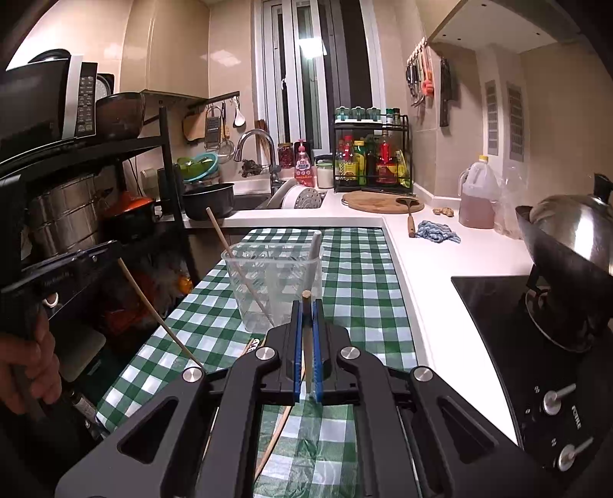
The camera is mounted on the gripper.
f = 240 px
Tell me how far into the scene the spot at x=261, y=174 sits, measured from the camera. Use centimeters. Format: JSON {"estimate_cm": 122.3}
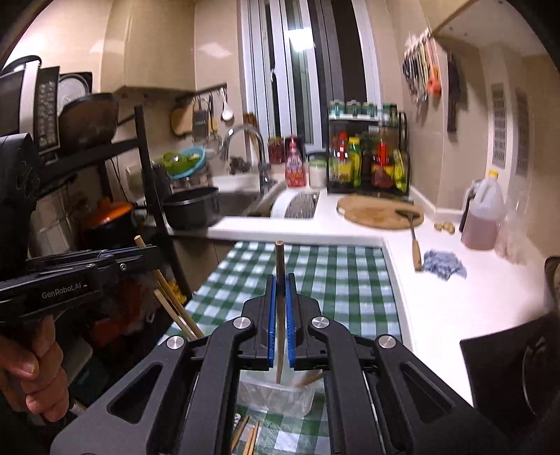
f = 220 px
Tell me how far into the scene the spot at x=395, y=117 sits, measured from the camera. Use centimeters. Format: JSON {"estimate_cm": 82.4}
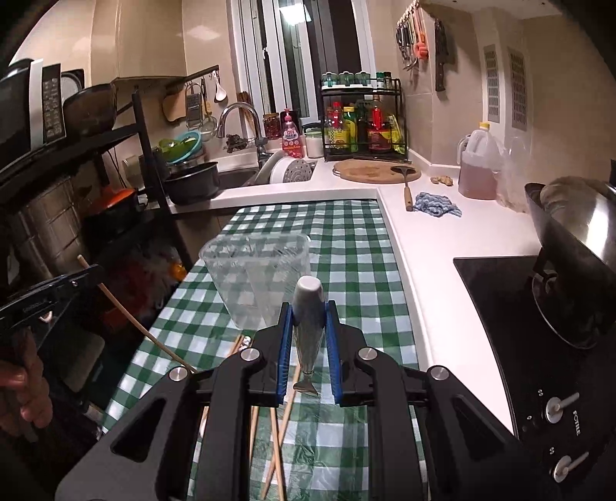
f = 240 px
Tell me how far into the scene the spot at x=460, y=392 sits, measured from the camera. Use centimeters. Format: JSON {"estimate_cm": 5.4}
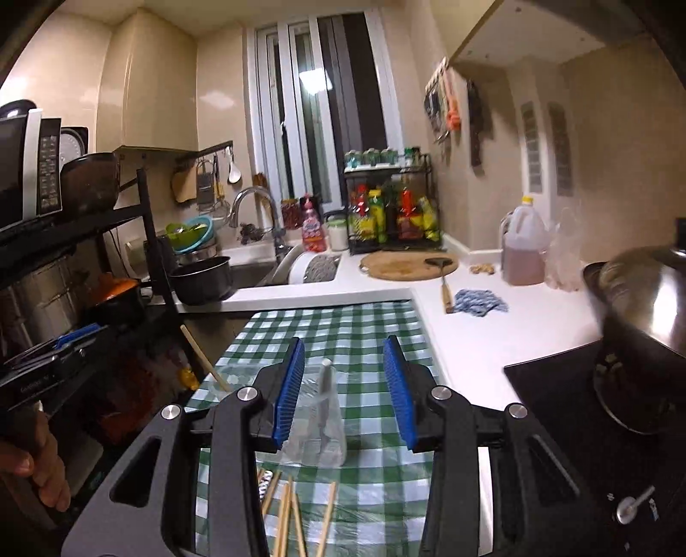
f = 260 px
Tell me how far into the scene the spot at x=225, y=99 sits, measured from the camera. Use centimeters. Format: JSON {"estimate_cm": 107.3}
